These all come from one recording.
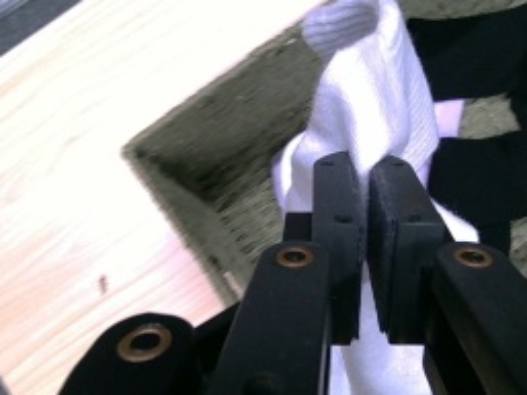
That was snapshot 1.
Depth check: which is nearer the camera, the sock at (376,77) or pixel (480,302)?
pixel (480,302)
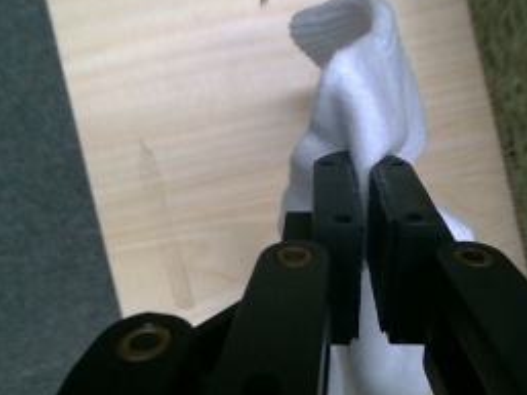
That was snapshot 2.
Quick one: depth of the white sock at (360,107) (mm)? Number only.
114
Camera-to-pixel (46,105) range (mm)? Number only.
896
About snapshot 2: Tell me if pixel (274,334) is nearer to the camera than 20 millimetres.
nope
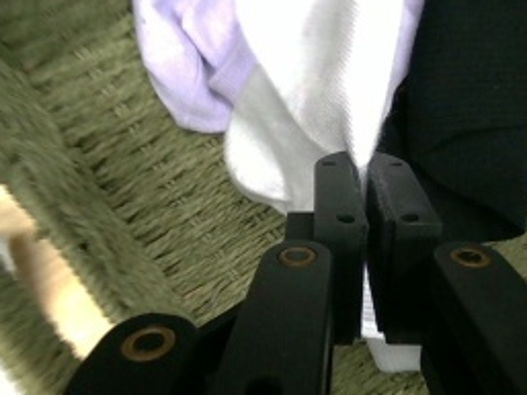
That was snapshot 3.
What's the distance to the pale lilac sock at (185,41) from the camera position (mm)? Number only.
190
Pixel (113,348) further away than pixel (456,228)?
nope
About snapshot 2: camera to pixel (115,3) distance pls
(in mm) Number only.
243
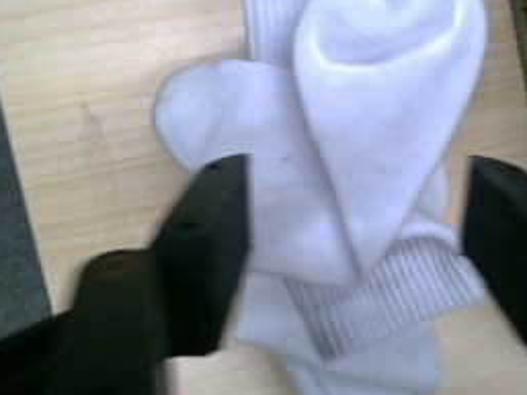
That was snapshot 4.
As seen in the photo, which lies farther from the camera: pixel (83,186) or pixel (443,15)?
pixel (83,186)
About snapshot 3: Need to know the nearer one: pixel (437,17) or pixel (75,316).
pixel (437,17)
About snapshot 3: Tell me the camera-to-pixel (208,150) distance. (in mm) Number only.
212
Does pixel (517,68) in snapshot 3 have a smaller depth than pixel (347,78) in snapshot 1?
nope
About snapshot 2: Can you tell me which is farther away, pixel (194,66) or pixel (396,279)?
pixel (194,66)
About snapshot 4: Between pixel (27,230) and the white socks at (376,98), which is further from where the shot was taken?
pixel (27,230)
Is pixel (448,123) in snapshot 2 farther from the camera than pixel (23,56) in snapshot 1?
nope
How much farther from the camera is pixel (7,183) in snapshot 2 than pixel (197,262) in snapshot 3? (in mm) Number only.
684
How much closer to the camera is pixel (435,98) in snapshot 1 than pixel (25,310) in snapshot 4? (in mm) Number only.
485
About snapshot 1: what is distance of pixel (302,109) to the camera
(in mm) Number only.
373
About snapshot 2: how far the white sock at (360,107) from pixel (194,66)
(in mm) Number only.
147
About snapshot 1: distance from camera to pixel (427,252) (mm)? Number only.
81
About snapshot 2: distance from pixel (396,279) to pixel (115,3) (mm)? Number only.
223
